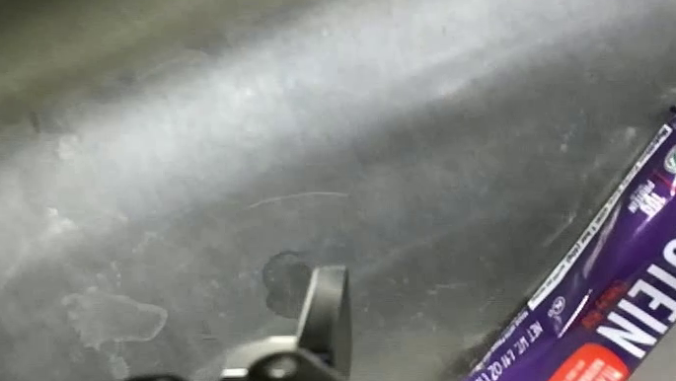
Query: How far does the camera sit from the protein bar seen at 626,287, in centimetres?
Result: Roughly 21 cm.
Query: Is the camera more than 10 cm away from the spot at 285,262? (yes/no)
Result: Yes
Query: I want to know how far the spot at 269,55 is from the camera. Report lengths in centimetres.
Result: The spot at 269,55 sits about 22 cm away.
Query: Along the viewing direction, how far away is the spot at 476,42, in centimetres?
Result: Somewhere near 21 cm.
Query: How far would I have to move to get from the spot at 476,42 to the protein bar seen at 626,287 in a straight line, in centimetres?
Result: Looks like 8 cm.
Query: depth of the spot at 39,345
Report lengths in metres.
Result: About 0.27 m.
